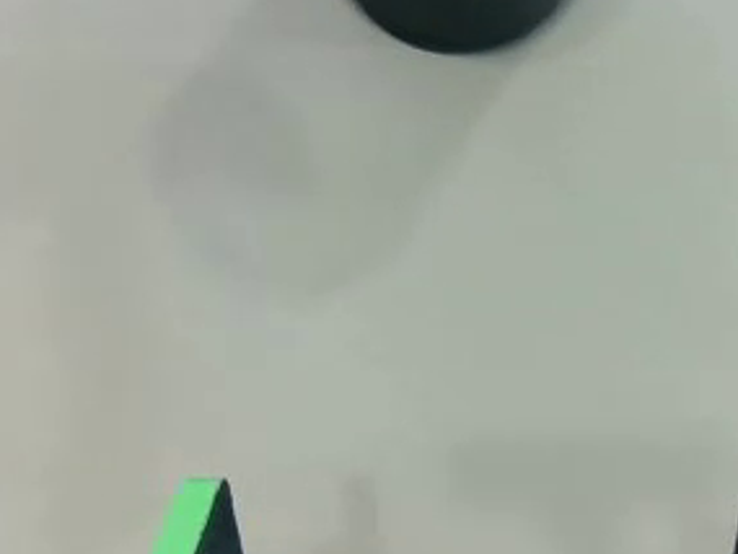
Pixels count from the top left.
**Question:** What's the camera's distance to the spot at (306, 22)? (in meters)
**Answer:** I'd estimate 0.293 meters.

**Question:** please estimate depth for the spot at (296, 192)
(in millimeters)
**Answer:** Maybe 286 millimeters.

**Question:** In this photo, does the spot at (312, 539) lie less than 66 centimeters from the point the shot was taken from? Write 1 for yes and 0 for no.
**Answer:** 1

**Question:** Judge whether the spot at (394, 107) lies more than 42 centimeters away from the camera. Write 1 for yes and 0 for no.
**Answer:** 0

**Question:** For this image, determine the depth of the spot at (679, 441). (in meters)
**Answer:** It's about 0.270 meters away.

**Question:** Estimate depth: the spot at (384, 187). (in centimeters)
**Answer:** It's roughly 28.5 centimeters from the lens.

